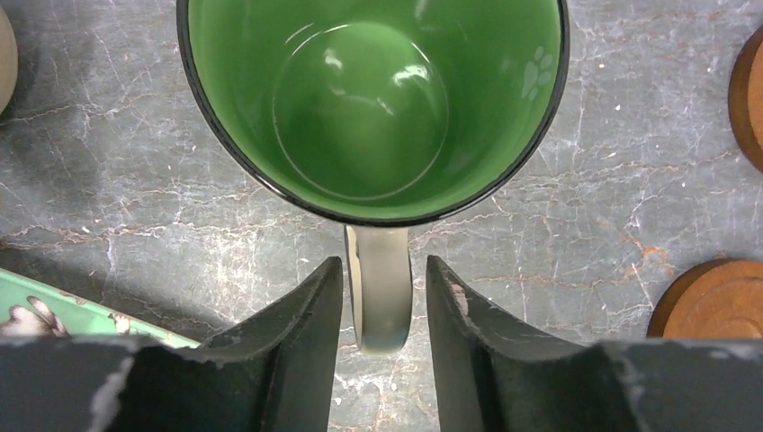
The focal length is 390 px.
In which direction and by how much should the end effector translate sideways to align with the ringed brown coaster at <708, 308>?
Right 19.2 centimetres.
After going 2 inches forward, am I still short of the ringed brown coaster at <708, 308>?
No.
